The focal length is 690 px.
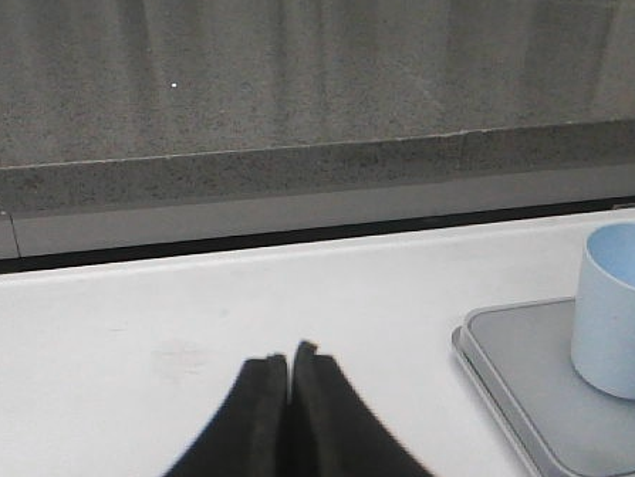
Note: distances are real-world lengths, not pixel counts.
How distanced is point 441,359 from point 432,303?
6.5 cm

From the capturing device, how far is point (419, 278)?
57.6 centimetres

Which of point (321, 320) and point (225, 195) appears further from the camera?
point (225, 195)

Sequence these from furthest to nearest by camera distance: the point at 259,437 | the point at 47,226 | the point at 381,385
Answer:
the point at 47,226 > the point at 381,385 > the point at 259,437

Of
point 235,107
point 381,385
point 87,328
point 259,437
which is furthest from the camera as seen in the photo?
point 235,107

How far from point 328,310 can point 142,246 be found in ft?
0.572

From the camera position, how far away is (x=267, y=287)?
22.07 inches

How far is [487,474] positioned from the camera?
41.2cm

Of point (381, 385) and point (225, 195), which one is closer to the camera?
point (381, 385)

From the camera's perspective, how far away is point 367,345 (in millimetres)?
506

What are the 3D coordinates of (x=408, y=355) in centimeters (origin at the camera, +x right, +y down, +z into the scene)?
(6.4, 8.3, 49.7)

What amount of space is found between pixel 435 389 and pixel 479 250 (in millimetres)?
183

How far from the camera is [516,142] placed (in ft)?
1.990

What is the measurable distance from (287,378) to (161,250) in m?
0.496

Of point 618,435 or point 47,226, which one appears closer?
point 618,435

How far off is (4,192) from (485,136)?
15.33 inches

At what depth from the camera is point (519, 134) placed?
602 mm

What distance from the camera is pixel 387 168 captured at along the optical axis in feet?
1.930

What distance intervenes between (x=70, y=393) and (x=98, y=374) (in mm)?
23

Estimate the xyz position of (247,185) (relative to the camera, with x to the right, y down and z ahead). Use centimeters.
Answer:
(-5.7, -4.4, 56.9)

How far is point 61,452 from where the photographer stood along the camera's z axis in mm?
415

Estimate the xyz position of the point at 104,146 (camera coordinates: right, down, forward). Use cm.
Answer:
(-17.0, -7.3, 55.0)

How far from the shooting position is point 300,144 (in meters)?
0.564
